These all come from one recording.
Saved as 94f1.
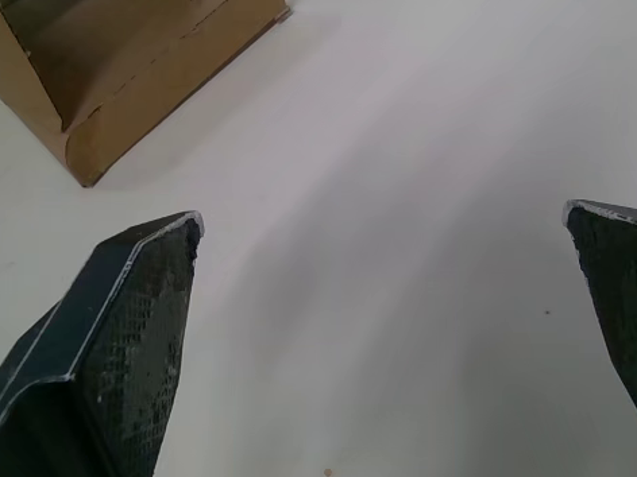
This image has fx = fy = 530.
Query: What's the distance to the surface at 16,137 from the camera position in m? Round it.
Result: 0.21 meters
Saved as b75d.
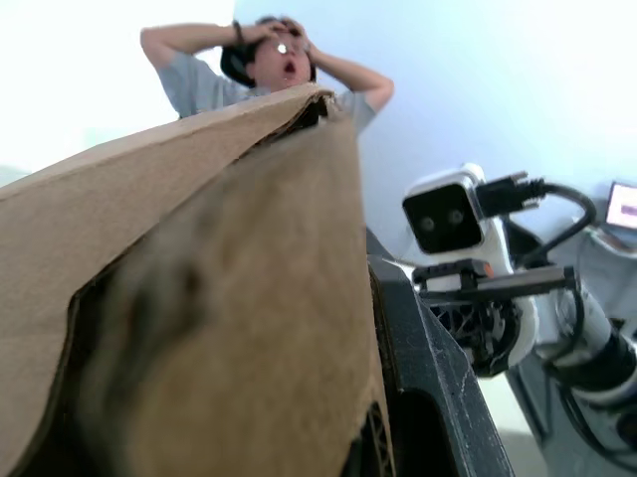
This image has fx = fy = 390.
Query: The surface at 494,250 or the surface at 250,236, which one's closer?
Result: the surface at 250,236
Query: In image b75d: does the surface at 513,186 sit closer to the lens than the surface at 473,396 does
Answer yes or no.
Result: no
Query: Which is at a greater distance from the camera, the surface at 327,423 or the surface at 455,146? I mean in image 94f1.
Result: the surface at 455,146
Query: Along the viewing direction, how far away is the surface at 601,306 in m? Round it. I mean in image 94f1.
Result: 0.09 meters
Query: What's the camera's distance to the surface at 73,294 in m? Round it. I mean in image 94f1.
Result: 0.07 meters
